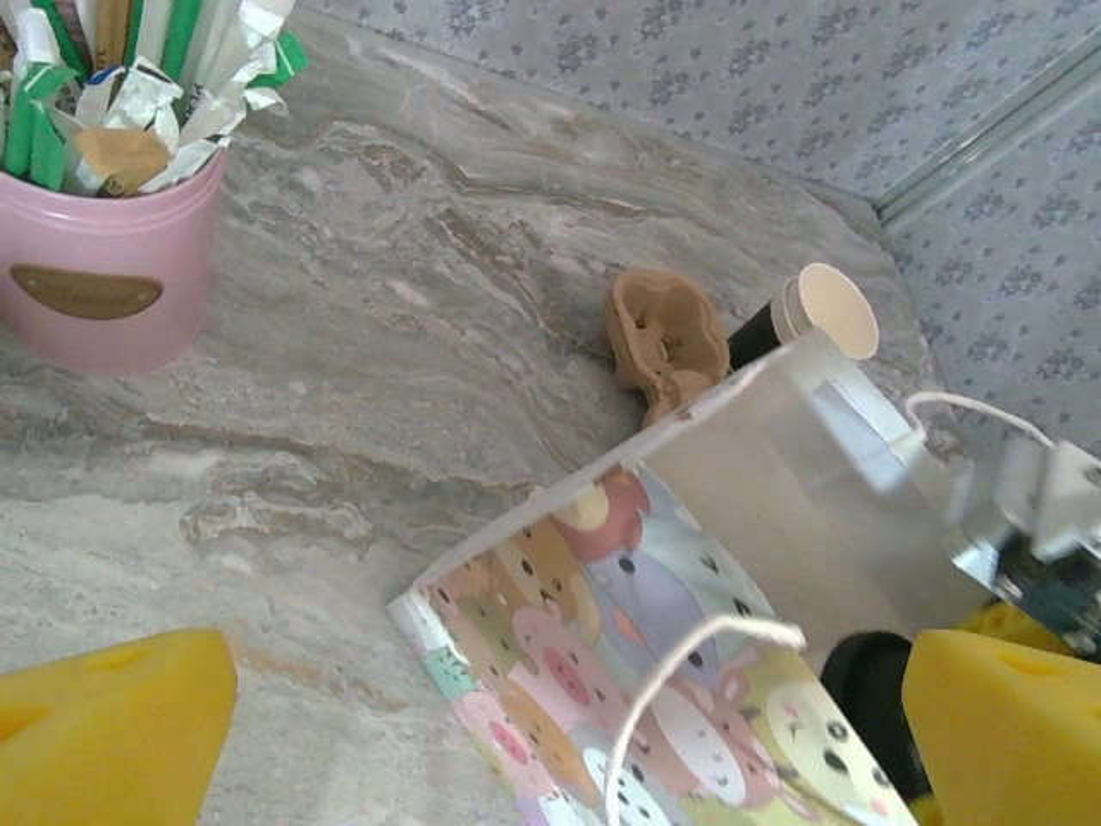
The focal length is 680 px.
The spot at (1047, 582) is 0.323 m above the table.
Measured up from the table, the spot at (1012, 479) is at 0.322 m.
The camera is 0.412 m above the table.
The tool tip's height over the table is 0.325 m.
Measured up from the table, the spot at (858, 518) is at 0.218 m.
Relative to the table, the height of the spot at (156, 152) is 0.200 m.
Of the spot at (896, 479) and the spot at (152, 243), the spot at (152, 243) is lower.
